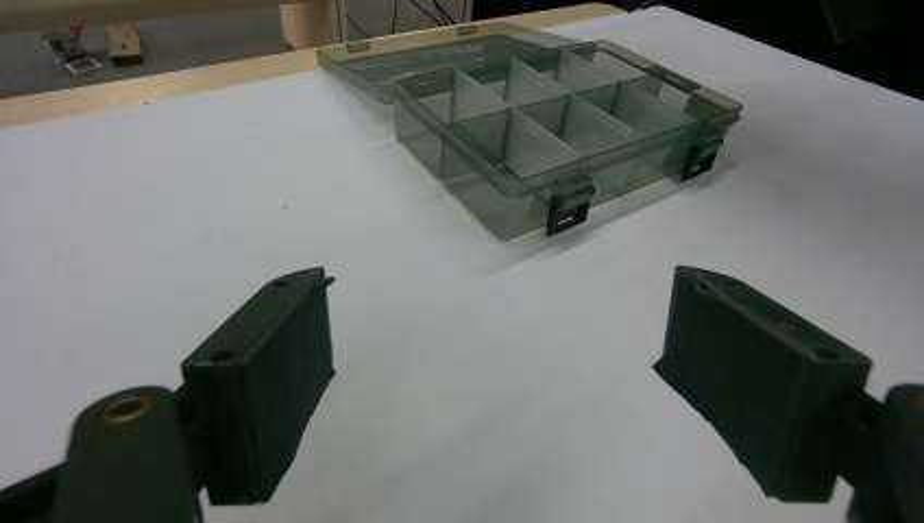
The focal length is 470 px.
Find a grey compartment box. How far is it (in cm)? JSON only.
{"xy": [550, 114], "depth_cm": 30.1}
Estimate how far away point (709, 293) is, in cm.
8.6
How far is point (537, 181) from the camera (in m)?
0.233
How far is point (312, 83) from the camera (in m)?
0.375
